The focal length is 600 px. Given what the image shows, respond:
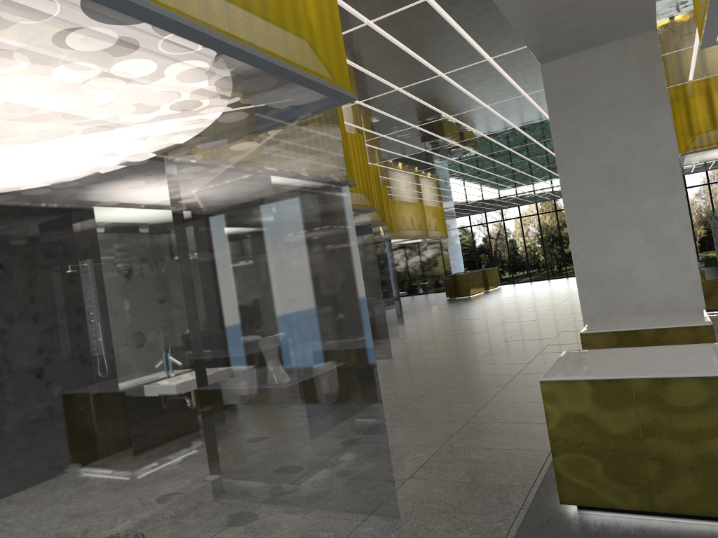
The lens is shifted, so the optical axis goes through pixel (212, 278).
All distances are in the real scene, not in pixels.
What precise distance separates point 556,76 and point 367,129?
221 inches

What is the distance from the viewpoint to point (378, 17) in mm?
8741

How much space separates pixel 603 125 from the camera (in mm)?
9702

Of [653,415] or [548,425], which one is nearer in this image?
[653,415]

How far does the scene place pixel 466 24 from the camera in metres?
9.36

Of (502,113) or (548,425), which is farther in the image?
(502,113)

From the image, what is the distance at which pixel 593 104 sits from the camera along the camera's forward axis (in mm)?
9758

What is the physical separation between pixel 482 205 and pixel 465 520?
40178 millimetres

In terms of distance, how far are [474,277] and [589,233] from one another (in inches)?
1234

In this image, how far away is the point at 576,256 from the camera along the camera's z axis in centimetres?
1003

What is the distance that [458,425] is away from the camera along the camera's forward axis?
8.26 m

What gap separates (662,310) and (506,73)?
18.7 feet

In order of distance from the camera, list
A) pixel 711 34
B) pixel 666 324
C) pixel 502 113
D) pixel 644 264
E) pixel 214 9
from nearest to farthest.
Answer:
pixel 214 9 < pixel 711 34 < pixel 666 324 < pixel 644 264 < pixel 502 113

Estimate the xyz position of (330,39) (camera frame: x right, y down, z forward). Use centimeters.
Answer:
(106, -214, 536)

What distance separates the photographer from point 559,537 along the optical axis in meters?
4.64

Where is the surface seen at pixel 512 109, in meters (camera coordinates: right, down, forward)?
(7.63, -4.30, 15.26)

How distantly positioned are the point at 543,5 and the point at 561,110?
2.85 metres

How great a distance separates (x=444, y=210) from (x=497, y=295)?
7787 mm

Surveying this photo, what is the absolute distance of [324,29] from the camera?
17.3 feet

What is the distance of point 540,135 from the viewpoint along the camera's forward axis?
63.1 ft

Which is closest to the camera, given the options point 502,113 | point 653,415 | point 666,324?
point 653,415

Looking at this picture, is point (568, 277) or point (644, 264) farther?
point (568, 277)

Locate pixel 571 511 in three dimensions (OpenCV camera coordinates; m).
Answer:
(3.03, 1.98, 5.07)
